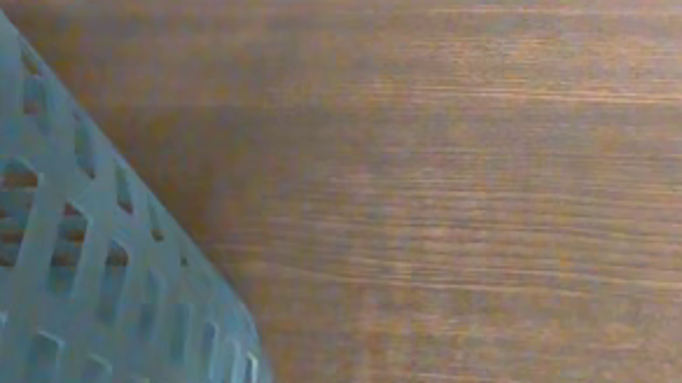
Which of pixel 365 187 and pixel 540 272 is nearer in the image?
pixel 540 272

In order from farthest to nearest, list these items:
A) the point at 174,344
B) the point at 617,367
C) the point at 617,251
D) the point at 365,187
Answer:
1. the point at 365,187
2. the point at 617,251
3. the point at 617,367
4. the point at 174,344

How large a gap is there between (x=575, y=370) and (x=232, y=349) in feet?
0.502

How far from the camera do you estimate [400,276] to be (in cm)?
38.3

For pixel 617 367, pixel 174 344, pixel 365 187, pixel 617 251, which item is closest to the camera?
pixel 174 344

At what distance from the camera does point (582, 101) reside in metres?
0.394

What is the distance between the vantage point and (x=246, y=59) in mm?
486

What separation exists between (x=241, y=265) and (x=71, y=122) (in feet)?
0.704

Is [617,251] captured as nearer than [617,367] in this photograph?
No

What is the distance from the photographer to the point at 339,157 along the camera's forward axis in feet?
1.407

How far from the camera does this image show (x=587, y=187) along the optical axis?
14.60 inches

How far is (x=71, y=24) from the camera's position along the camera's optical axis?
21.86 inches

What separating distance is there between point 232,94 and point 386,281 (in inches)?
6.46

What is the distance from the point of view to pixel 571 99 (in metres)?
0.397

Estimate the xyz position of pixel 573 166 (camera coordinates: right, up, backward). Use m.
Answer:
(0.118, 0.012, -0.378)

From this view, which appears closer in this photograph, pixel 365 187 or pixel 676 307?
pixel 676 307

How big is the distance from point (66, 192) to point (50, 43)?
15.09 inches

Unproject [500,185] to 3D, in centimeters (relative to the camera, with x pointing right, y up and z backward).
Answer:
(8.3, 0.3, -38.7)

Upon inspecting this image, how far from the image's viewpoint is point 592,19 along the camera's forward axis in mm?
415

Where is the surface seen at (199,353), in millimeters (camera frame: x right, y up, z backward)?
(-52, -61, -283)

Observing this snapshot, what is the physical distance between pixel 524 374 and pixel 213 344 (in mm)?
142

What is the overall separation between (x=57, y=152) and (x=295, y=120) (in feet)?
0.839

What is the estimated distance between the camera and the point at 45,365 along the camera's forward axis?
0.191 meters
